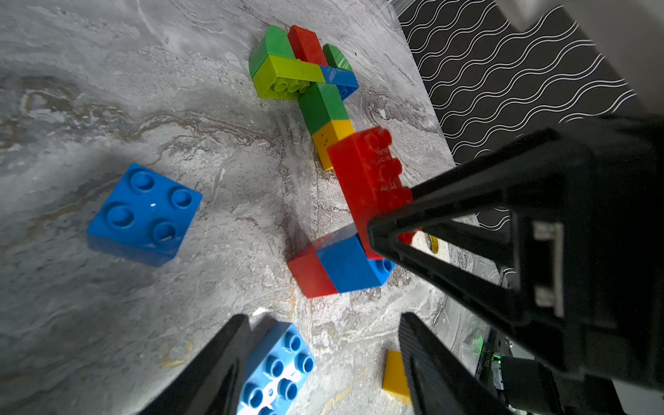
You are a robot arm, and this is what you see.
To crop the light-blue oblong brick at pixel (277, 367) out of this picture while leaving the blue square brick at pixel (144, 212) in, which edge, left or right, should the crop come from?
Right.

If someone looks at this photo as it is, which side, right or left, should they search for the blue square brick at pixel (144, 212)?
Left.

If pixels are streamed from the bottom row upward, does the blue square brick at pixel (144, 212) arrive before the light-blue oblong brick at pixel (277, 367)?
No.

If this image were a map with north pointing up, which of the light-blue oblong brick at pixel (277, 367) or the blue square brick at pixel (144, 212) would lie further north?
The blue square brick.

